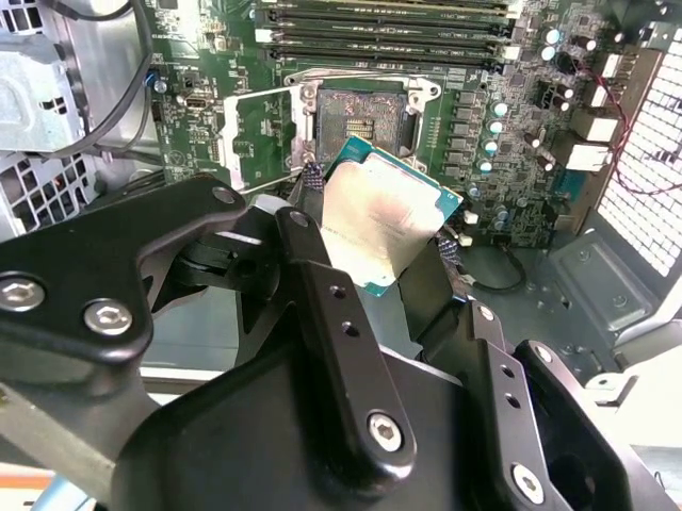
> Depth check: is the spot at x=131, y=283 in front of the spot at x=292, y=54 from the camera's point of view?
yes
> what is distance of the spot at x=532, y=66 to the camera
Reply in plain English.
Measured from the camera, the spot at x=532, y=66 is 26.7 centimetres away.
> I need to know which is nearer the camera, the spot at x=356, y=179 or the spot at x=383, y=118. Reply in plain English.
Of the spot at x=356, y=179 and the spot at x=383, y=118, nearest the camera position is the spot at x=356, y=179.
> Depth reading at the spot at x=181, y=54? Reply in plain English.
From the viewpoint of this photo, the spot at x=181, y=54 is 26.9 centimetres away.
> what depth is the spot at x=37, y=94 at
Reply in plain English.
The spot at x=37, y=94 appears at a camera distance of 20.5 centimetres.
